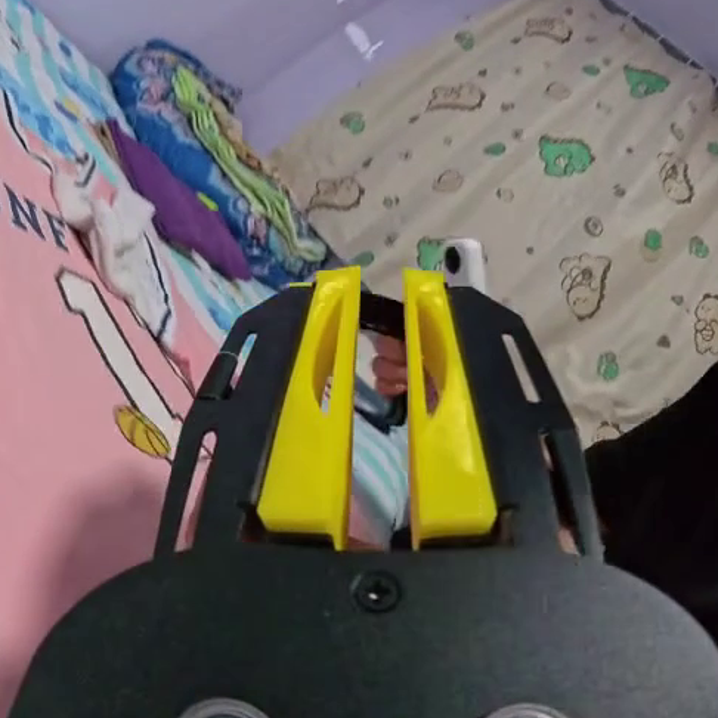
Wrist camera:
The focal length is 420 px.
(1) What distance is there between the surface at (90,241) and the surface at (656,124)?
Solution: Approximately 2.55 metres.
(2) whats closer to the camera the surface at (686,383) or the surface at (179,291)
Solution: I'd say the surface at (179,291).
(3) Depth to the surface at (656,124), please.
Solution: Roughly 1.64 metres.
